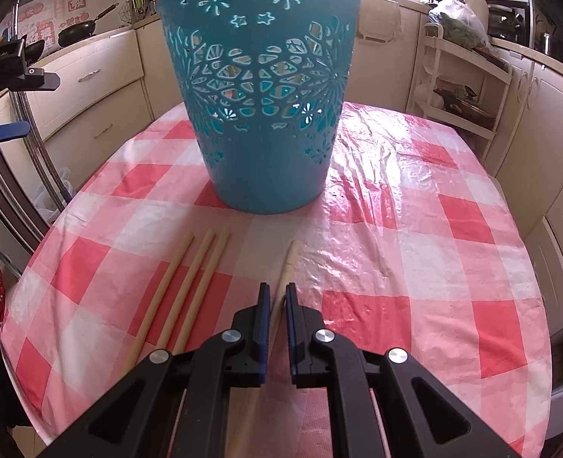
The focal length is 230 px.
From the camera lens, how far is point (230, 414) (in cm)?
8.6

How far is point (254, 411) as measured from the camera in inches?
3.44

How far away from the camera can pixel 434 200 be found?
0.185 metres

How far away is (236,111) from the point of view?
110 millimetres

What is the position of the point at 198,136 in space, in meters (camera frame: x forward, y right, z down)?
(0.143, -0.056, -0.063)

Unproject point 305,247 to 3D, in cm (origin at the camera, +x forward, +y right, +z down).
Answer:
(15.4, 1.6, 1.2)

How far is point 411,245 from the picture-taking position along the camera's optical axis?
152 mm

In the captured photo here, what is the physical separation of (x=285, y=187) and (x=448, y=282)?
134 mm

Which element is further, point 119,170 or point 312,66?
point 119,170

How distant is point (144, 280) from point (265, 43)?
15.6 cm

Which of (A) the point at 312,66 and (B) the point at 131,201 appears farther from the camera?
(B) the point at 131,201

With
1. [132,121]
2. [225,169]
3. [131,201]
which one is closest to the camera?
[225,169]

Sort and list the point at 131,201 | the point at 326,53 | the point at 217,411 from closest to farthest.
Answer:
the point at 217,411 → the point at 326,53 → the point at 131,201

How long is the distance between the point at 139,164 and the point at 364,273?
262 mm

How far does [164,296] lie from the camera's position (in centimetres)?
12.9

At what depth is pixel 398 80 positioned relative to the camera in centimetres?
79.5

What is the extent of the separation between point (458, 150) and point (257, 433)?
38.6 centimetres

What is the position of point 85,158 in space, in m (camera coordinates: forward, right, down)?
(0.833, -0.999, -0.367)

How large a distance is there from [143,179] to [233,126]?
152mm

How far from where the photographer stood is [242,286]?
0.135m

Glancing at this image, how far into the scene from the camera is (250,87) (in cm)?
9.8

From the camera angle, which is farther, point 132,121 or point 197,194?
point 132,121

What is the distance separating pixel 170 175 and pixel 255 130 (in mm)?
137
